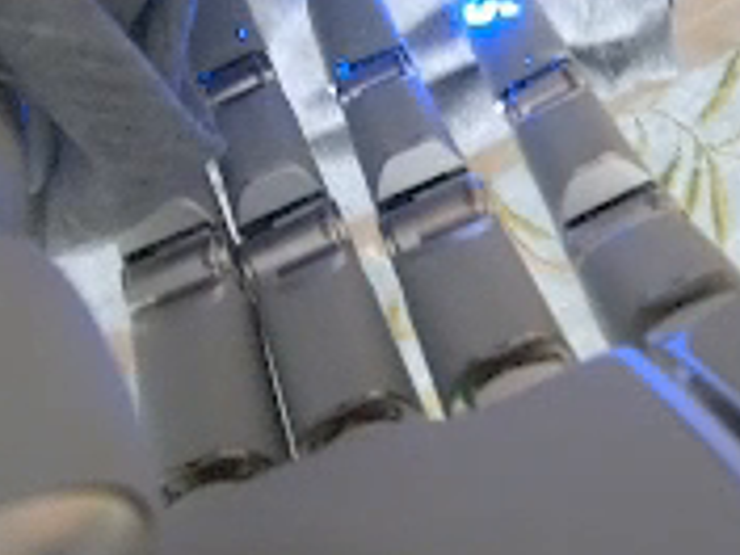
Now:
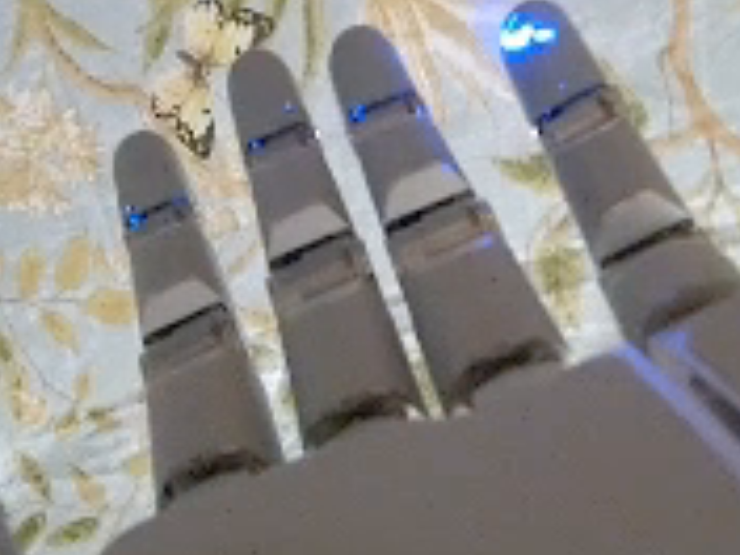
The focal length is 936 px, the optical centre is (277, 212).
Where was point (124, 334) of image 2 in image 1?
hidden
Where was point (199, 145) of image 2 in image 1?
hidden
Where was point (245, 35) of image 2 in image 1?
hidden
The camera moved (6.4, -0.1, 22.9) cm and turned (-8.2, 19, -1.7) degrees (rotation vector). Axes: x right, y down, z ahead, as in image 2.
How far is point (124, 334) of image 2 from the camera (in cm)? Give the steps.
In image 1: hidden, so can't triangulate
Estimated depth ≈ 55.6 cm
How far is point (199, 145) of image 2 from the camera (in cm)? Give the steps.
In image 1: hidden, so can't triangulate
Estimated depth ≈ 52.9 cm
